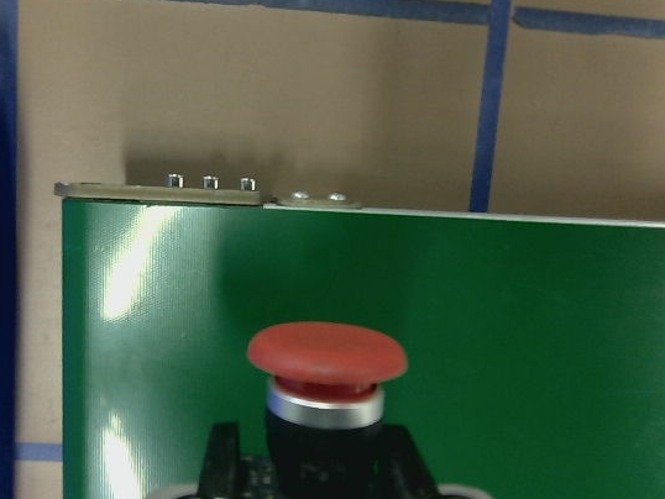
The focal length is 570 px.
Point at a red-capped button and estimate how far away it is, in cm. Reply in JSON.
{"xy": [323, 353], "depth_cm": 13.2}
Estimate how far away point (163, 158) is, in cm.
28.5
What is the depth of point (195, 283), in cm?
22.4
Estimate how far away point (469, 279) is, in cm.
22.6
